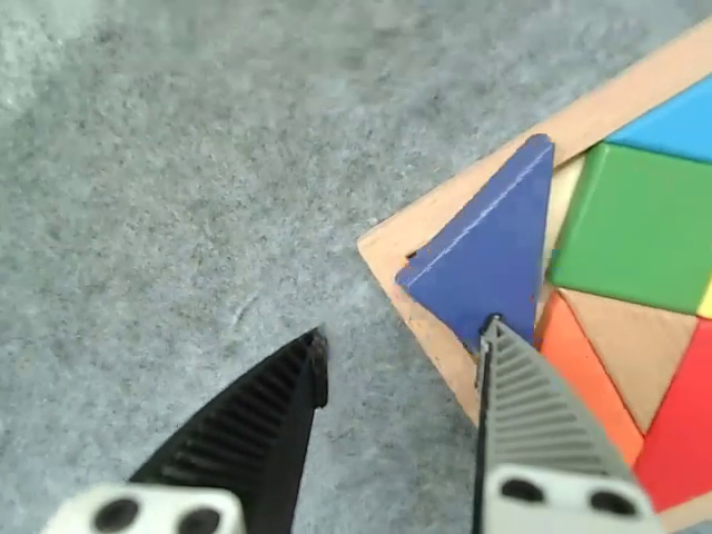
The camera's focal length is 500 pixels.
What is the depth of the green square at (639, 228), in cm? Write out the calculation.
Real span: about 3.5 cm
Edge pixels: (624, 300), (656, 153)
Span in the image = sqrt((656 - 624)^2 + (300 - 153)^2) = 150 px
Depth = focal length * real span / span in the image = 500 * 3.5 / 150 = 11.7 cm
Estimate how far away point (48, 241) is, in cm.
14.4
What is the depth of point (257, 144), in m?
0.131
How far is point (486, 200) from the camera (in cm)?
11.4
